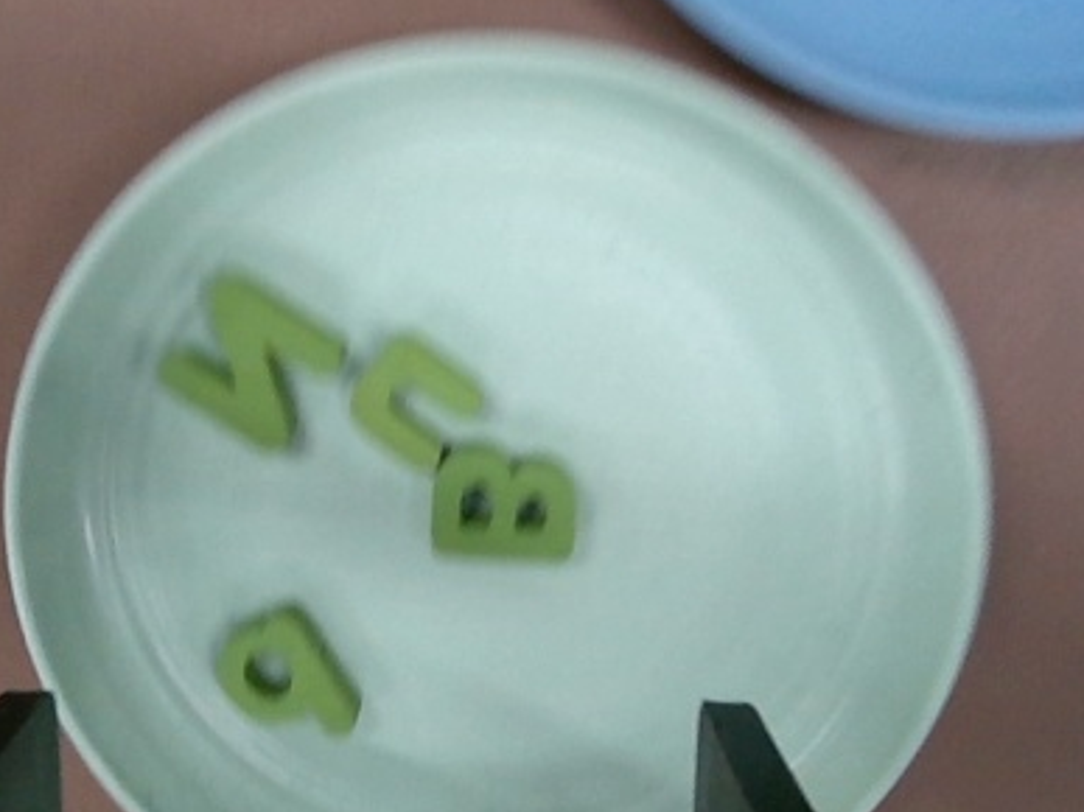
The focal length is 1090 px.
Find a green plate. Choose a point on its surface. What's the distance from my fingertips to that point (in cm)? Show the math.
Where the fingertips would meet: pixel (380, 752), depth ~ 16.4 cm
Green plate: pixel (777, 362), depth ~ 22.5 cm
Ahead = object depth - fingertip depth = 22.5 - 16.4 = 6.1 cm
Right of the fingertips ~ 7.8 cm
Down from the fingertips ~ -5.8 cm
Distance = sqrt(ahead**2 + right**2 + down**2) = sqrt(6.1**2 + 7.8**2 + (-5.8)**2) = 11.5 cm
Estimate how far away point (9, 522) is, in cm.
21.3
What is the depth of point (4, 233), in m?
0.235
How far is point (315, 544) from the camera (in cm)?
23.8
